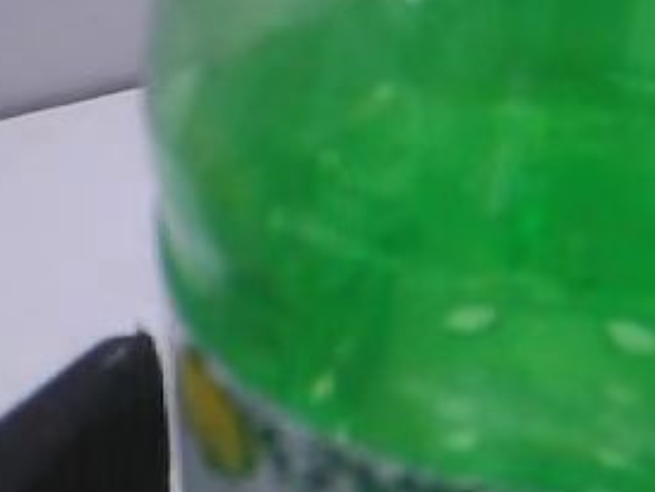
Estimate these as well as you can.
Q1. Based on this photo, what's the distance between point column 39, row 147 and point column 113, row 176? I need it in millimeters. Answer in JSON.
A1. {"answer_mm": 25}

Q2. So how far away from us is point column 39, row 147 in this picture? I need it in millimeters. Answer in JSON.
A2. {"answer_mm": 333}

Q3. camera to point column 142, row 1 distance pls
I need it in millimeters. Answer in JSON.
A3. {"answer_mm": 372}

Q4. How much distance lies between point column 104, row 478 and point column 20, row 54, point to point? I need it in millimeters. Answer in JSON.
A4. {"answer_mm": 276}

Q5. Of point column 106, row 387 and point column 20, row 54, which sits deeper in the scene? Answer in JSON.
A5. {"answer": "point column 20, row 54"}

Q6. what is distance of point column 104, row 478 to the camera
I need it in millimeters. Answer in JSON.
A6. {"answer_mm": 108}

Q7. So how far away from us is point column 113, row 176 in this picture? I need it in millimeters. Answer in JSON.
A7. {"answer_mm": 323}

